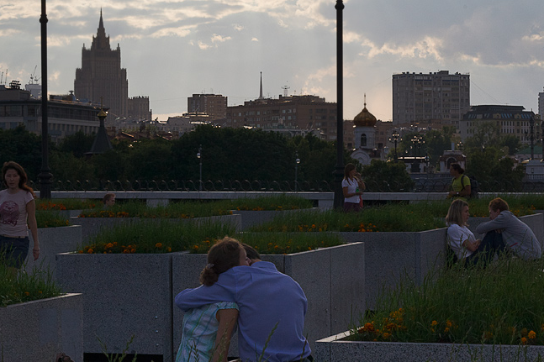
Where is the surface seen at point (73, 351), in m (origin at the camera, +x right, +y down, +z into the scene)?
(-1.43, 1.23, 7.51)

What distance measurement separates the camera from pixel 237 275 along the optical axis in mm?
6295

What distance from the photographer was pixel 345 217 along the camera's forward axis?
43.7ft

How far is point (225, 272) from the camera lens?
6335 mm

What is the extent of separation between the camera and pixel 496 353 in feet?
18.0

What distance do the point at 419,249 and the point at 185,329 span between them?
6766mm

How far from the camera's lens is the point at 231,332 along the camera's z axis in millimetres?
6186

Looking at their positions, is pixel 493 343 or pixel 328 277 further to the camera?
pixel 328 277

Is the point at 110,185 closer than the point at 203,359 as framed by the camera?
No

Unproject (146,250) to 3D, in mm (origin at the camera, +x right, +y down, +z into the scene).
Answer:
(-1246, 693, 10300)

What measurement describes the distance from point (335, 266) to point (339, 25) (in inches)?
352

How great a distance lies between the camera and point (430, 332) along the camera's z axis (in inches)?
231

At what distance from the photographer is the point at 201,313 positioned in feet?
20.5

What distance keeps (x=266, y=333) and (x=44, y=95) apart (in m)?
16.1

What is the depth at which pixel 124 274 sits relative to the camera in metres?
10.1

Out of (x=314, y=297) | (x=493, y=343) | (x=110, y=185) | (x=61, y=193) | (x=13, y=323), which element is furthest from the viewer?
(x=110, y=185)

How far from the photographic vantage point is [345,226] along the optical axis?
13.0 meters

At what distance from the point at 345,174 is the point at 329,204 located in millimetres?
7510

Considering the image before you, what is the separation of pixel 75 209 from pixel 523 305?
13.7 metres

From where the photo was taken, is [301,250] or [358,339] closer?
[358,339]

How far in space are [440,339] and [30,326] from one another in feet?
9.34

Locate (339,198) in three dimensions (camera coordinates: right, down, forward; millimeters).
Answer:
(1178, 309, 17978)

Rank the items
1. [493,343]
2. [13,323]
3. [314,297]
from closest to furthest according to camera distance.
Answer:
[493,343], [13,323], [314,297]
